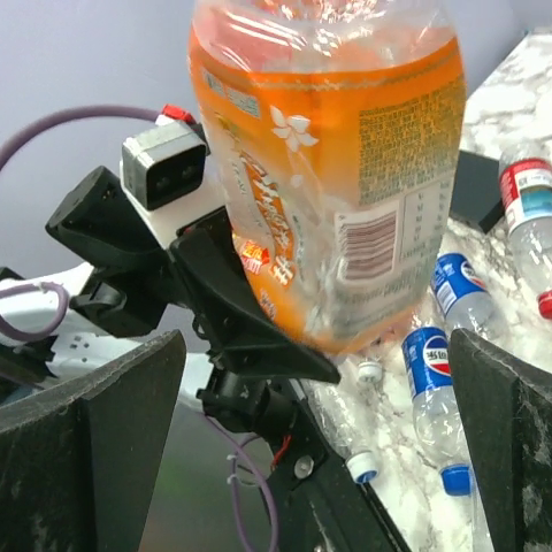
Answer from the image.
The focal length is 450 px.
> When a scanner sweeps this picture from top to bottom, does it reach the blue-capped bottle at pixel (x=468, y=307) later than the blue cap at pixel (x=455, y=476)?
no
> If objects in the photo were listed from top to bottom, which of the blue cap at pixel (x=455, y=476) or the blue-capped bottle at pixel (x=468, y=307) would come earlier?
the blue-capped bottle
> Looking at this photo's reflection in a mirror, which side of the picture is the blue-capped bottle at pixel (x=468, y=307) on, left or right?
left
